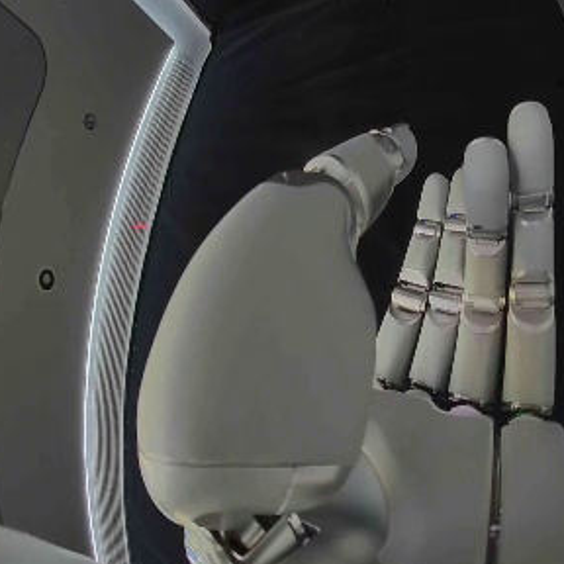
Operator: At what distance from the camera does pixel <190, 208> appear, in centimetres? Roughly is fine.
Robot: Looks like 119 cm.
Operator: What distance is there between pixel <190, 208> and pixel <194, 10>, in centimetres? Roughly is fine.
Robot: They're about 125 cm apart.
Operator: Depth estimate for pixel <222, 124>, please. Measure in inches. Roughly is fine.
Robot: 45 in.
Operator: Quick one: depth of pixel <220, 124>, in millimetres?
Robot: Roughly 1154 mm.
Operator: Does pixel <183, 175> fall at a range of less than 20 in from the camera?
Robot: nope
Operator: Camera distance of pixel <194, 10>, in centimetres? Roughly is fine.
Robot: 144 cm or so.
